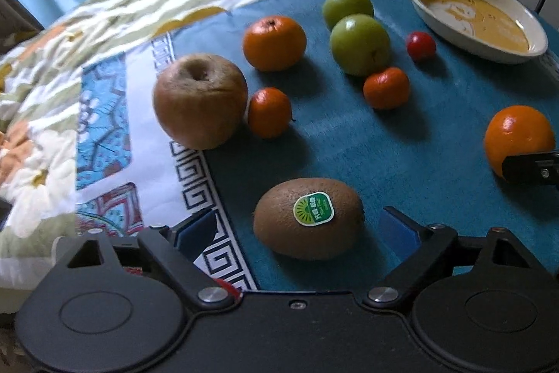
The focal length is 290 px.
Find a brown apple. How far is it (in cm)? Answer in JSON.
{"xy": [199, 100], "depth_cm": 17.3}
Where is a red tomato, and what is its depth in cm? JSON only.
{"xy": [420, 45], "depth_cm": 24.3}
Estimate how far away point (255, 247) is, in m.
0.174
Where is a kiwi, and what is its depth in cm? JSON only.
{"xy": [308, 218], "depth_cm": 14.6}
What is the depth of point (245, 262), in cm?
16.9
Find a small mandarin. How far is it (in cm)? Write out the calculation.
Location: (269, 112)
Edge pixels: (269, 87), (269, 138)
Size in the image = 138 - 87 = 51 px
Physical size: about 3.7 cm
Distance from the camera = focal length * physical size / size in the image = 290 * 3.7 / 51 = 21.0 cm
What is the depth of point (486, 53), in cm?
23.8
